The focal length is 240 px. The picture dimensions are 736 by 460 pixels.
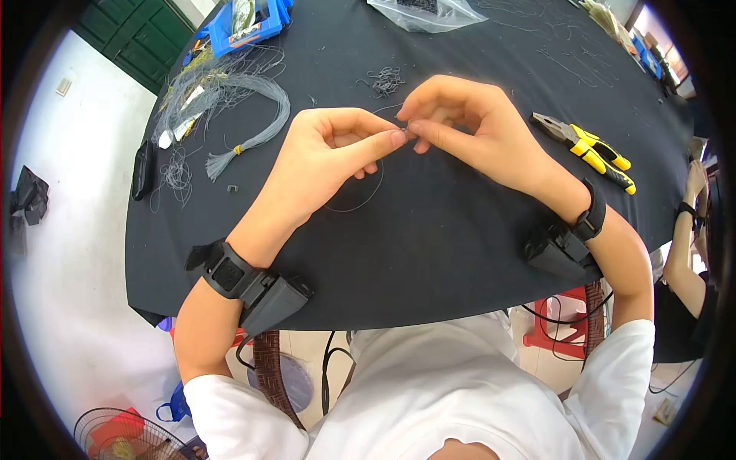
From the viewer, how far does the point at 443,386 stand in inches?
7.69

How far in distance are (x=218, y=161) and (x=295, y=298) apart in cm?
19.7

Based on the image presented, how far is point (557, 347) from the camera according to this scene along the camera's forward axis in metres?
0.511

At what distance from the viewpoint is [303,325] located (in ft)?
0.662

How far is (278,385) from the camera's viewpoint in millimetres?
255

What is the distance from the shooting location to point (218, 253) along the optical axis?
14.8 centimetres

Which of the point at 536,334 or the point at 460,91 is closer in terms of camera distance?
the point at 460,91

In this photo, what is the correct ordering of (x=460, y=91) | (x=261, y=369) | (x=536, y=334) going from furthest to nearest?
(x=536, y=334) → (x=261, y=369) → (x=460, y=91)

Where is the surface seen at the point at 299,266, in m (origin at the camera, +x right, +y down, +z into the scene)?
(-0.063, 0.033, 0.209)

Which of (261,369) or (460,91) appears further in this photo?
(261,369)

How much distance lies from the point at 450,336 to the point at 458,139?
285mm

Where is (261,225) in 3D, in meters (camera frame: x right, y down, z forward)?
(-0.073, -0.004, 0.149)

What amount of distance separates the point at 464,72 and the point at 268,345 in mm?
435

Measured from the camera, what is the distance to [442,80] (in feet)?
0.424

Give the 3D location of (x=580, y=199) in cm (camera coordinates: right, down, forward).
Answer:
(16.9, -2.5, 12.7)

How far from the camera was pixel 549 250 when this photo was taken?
14.5 centimetres

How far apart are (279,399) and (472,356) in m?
0.279

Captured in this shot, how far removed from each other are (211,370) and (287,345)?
0.911 meters

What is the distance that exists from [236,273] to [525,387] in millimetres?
283

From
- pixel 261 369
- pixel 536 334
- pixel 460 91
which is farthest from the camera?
pixel 536 334

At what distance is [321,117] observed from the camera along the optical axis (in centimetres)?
15.2

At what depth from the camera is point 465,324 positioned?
0.322 m
